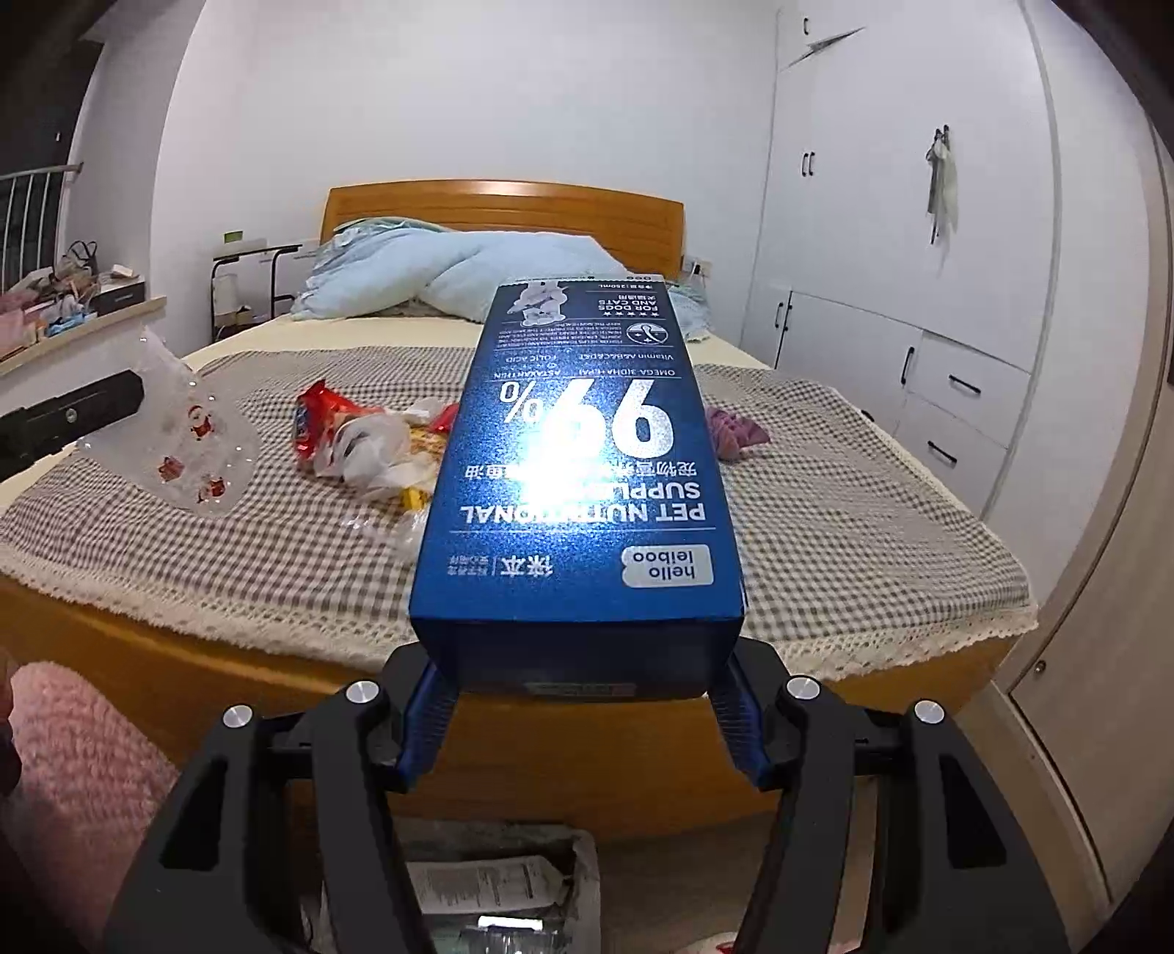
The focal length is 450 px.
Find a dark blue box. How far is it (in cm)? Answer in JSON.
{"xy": [580, 568], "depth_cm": 7.9}
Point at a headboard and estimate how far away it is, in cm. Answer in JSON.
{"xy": [642, 230], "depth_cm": 192.3}
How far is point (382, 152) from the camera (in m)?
1.625
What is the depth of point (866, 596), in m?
0.340
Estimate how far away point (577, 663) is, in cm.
8.4
